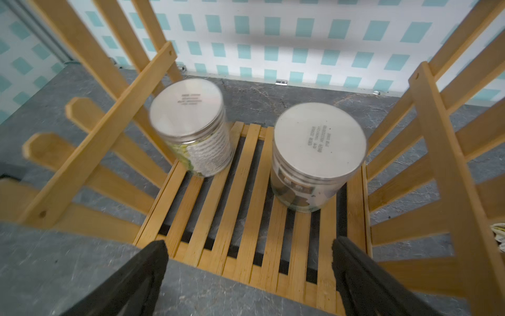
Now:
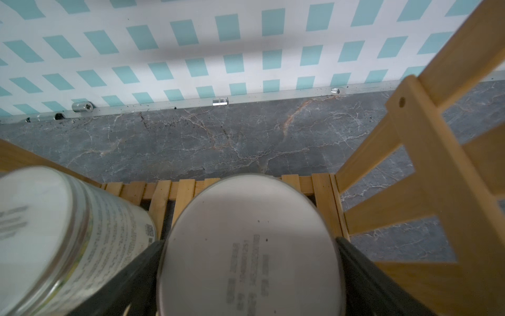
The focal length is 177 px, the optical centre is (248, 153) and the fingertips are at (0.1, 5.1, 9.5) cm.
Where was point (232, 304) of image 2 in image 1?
[310, 146]
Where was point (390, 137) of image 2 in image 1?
[407, 101]
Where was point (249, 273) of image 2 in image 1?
[320, 137]
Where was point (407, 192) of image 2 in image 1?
[410, 130]
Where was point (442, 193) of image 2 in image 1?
[426, 117]
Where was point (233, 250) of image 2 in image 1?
[312, 128]
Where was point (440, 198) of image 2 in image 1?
[424, 120]
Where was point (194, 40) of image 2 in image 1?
[277, 32]
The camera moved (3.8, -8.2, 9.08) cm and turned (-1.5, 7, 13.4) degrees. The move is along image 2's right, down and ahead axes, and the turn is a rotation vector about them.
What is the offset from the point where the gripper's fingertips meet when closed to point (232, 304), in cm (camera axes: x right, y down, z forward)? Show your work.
Match in image 1: (310, 146)
Lens distortion: small
Corrected for the turn = (310, 146) rotated by (1.5, -7, -13.4) degrees = (283, 130)
Parallax in y = 130 - 304 = -174 px
Pixels from centre = 130 - 153 = -23 px
Depth = (focal length · move down - pixels from centre · move ahead) / parallax = (177 · (-8.2) - (-23) · 9.08) / (-174) = (-1451.4 - (-208.84)) / (-174) = -1242.56 / (-174) = 7.1 cm
Right of the camera ≈ -0.6 cm
Down from the camera ≈ 5.7 cm
Offset = (right, down, depth) - fingertips = (-0.6, 5.7, 7.1) - (0.1, 5.1, 9.5) = (-0.7, 0.6, -2.4) cm
Would the fingertips close on that exact spot? yes
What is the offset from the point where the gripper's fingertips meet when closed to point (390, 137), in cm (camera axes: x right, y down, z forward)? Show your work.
Match in image 1: (407, 101)
Lens distortion: small, but non-square pixels can throw off triangulation
Depth by eye ≈ 11.3 cm
Right of the camera = (x - centre x) · depth / focal length = (390 - 248) · 11.3 / 177 = 9.1 cm
Down from the camera = (y - centre y) · depth / focal length = (137 - 153) · 11.3 / 177 = -1.0 cm
Offset = (right, down, depth) - fingertips = (9.1, -1.0, 11.3) - (0.1, 5.1, 9.5) = (9.0, -6.1, 1.8) cm
Would the fingertips close on that exact spot? no
